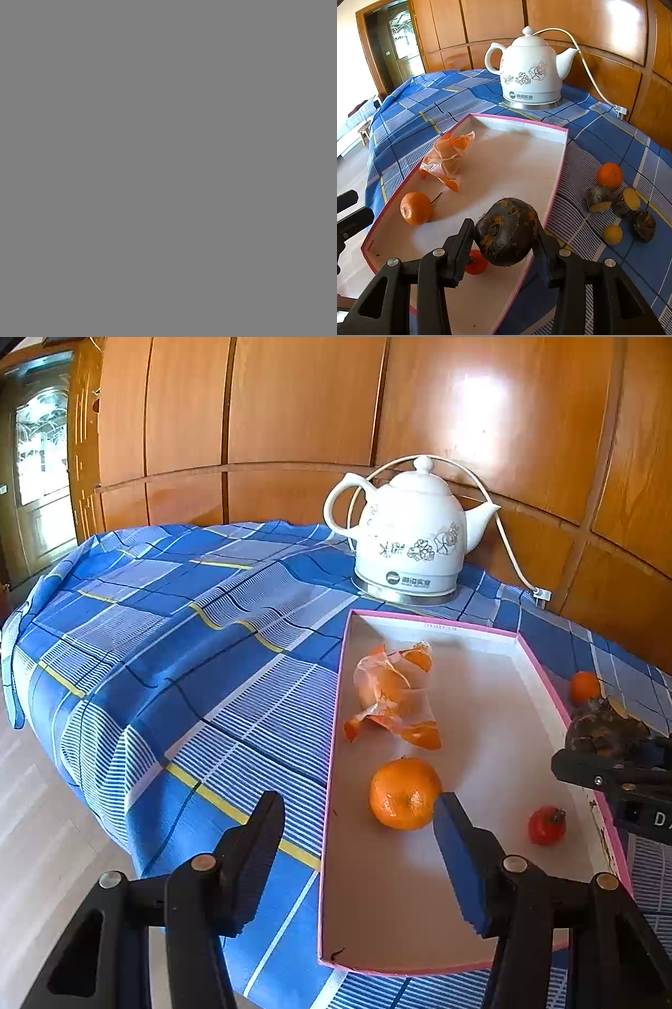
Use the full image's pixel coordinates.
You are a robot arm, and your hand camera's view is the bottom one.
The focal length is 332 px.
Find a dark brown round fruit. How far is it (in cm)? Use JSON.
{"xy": [603, 731], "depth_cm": 17.7}
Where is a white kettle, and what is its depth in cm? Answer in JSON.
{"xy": [408, 534], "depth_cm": 35.2}
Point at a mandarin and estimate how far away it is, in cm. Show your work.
Location: (402, 793)
Edge pixels: (391, 828), (415, 758)
Size in the image = √((415 − 391)² + (828 − 758)²) = 74 px
Actual size ≈ 4.1 cm
Distance = focal length × actual size / size in the image = 332 × 4.1 / 74 = 18.4 cm
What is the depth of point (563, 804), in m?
0.206
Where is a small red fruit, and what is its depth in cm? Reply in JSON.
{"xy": [546, 824], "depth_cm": 17.0}
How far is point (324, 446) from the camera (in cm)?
48.5
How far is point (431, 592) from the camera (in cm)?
40.6
